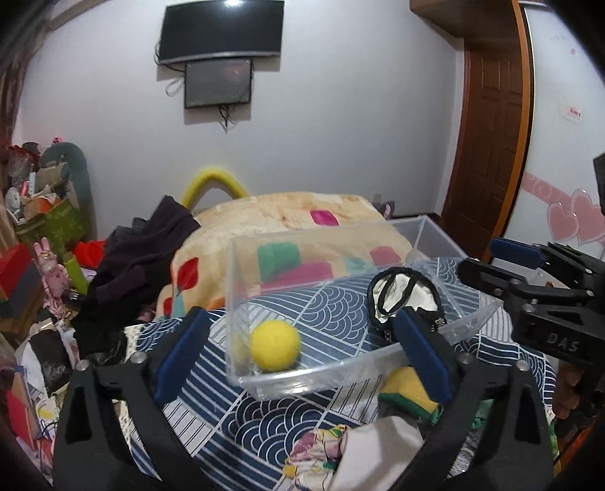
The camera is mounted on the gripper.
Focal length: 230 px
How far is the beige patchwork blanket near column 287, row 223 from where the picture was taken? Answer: 0.705 m
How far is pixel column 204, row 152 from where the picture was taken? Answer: 1.257 m
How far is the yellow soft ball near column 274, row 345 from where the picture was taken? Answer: 0.181 m
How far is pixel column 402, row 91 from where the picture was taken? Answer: 1.407 m
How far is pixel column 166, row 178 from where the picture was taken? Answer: 1.245 m
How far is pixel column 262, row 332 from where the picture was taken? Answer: 0.191 m
